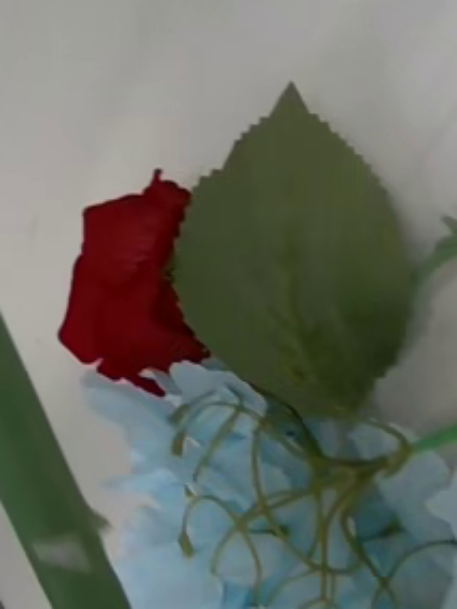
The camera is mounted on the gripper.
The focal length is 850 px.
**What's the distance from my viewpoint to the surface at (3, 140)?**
From the lens, the surface at (3, 140) is about 0.478 m away.

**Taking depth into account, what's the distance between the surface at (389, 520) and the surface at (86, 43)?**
The surface at (86, 43) lies at a distance from the surface at (389, 520) of about 0.277 m.

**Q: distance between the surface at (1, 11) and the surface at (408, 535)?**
The estimated distance from the surface at (408, 535) to the surface at (1, 11) is 0.365 m.

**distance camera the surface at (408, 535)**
The estimated depth of the surface at (408, 535) from the camera is 0.280 m.

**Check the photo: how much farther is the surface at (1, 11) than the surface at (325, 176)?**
From the viewpoint, the surface at (1, 11) is farther than the surface at (325, 176) by approximately 0.197 m.

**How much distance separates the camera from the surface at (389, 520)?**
The camera is separated from the surface at (389, 520) by 0.282 m.

